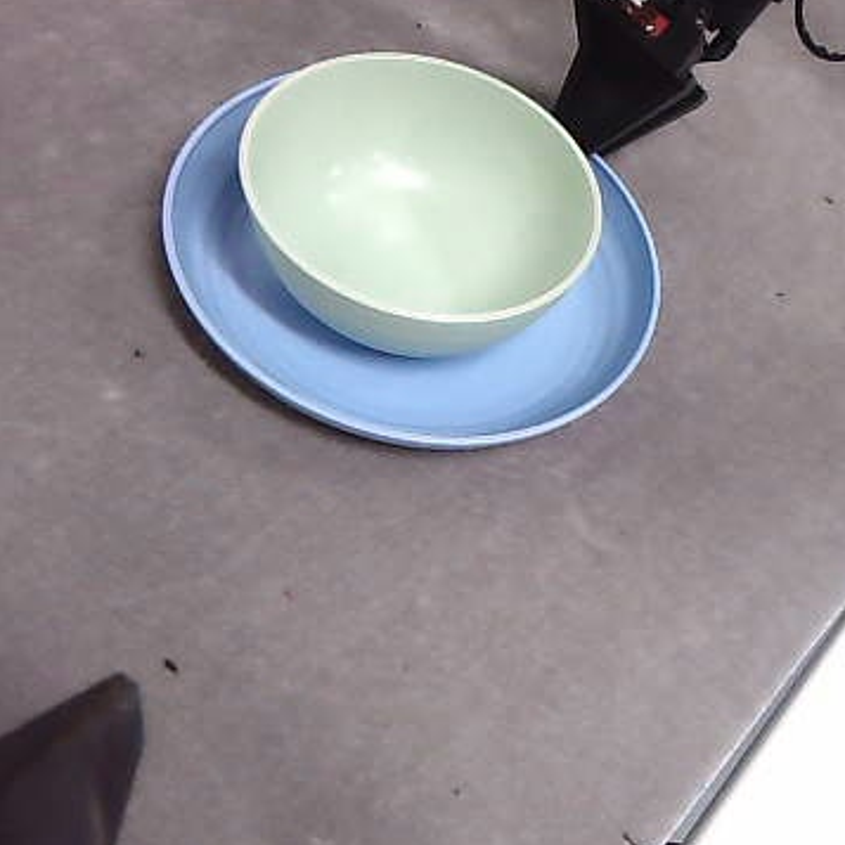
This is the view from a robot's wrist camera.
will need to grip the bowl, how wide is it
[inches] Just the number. 5.3
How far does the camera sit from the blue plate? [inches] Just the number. 16.9
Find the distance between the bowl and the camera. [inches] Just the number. 18.5
